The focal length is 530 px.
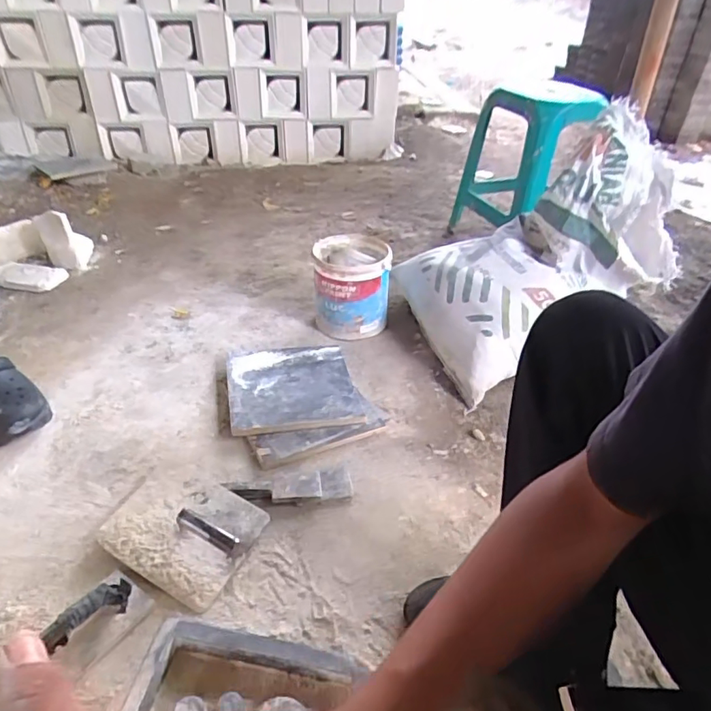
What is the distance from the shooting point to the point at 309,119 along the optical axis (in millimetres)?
2125

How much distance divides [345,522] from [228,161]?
66.38 inches

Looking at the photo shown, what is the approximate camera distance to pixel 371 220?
186.2 centimetres

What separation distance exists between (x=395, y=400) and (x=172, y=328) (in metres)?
0.529

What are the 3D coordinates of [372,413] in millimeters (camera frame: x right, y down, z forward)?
(34, 113, 1023)

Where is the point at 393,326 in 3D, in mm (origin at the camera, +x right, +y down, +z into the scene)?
(98, -73, 1338)

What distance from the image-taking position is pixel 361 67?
7.618 ft

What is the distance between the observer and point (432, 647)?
0.347m

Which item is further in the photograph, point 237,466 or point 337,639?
point 237,466

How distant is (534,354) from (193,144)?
71.35 inches

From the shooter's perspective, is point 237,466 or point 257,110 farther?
point 257,110

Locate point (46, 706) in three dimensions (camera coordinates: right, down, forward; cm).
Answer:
(-9.5, 10.8, 16.2)

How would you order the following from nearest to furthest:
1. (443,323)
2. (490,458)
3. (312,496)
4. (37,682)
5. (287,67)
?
(37,682), (312,496), (490,458), (443,323), (287,67)

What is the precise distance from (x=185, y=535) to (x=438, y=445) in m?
0.468

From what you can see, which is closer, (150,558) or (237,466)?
(150,558)

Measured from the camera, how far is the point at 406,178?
2236 millimetres

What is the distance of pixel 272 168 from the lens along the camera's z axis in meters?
2.067

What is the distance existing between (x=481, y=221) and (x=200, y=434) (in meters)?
1.350

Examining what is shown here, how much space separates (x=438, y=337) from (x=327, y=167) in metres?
1.368

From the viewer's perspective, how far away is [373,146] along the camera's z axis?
2.505m

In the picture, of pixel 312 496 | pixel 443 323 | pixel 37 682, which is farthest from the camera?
pixel 443 323

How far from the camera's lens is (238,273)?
141.4 cm

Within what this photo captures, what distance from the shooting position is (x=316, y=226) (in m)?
1.744
